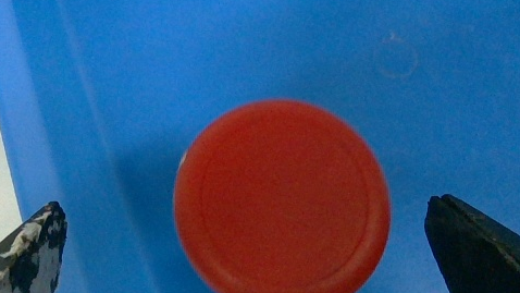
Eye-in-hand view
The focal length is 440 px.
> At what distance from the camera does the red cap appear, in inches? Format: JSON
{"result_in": 3}
